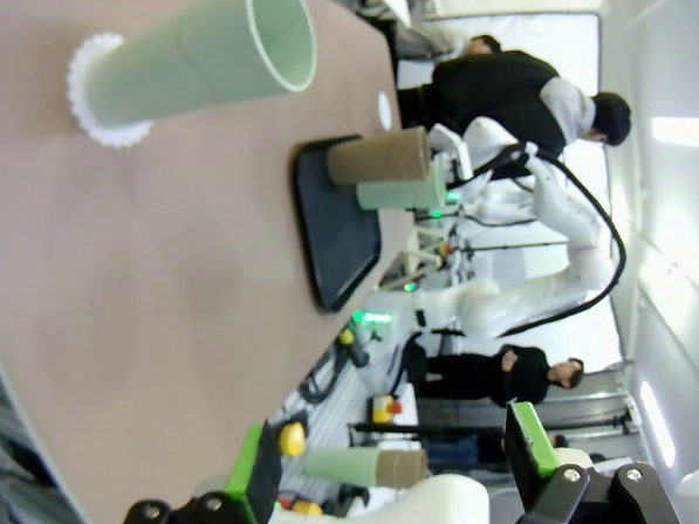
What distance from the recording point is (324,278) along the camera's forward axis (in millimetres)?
638

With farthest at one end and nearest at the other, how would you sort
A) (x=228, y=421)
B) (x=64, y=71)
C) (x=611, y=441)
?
(x=611, y=441) > (x=228, y=421) > (x=64, y=71)

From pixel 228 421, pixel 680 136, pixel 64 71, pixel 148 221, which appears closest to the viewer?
pixel 64 71

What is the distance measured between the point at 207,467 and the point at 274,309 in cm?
21.2

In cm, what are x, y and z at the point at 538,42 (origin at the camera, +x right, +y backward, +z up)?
(166.0, -315.6, 194.0)

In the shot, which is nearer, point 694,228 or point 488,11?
point 694,228

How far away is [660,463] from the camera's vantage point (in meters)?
2.69

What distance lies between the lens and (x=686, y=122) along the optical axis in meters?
2.17

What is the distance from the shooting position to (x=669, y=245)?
2730 millimetres

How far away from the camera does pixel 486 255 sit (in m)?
3.55

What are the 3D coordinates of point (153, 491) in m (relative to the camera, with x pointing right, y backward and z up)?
(-0.175, -0.314, -0.205)

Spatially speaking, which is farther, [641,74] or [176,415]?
[641,74]

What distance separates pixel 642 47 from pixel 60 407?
12.609 feet

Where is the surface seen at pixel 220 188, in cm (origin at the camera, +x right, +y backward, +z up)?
(-13.6, -43.3, 7.8)

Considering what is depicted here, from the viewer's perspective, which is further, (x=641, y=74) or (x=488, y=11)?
(x=488, y=11)

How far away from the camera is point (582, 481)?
79 millimetres

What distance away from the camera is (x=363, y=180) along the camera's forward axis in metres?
0.62

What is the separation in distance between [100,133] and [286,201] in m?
0.30

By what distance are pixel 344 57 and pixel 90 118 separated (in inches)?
25.23

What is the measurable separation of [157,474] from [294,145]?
456mm

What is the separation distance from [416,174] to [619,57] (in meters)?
3.71

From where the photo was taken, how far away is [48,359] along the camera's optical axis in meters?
0.24

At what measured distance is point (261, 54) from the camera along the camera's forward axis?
0.20 meters
